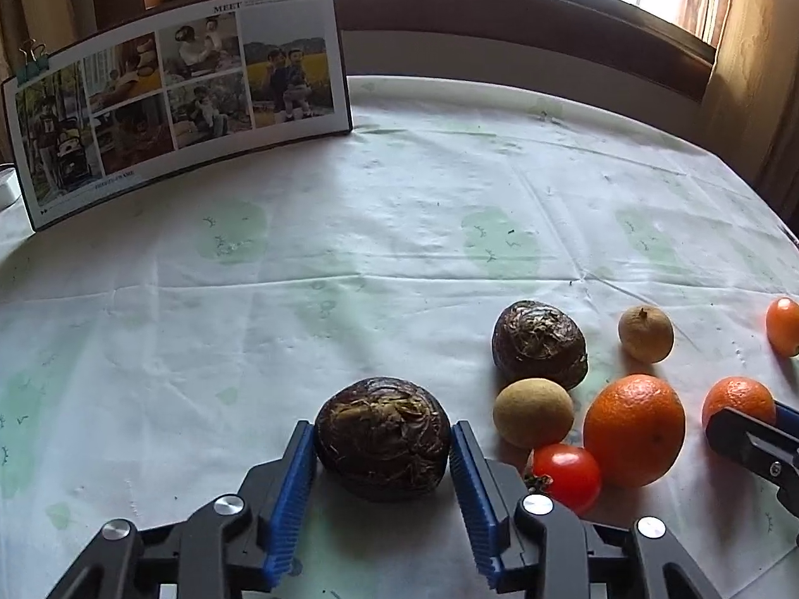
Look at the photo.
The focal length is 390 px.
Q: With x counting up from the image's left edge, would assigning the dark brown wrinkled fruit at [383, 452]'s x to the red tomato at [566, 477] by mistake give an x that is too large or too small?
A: Too small
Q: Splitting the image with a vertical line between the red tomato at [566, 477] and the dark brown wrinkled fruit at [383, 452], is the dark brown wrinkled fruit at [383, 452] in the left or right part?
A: Left
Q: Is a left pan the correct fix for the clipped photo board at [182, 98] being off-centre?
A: Yes
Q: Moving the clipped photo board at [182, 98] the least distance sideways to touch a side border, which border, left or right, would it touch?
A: Left
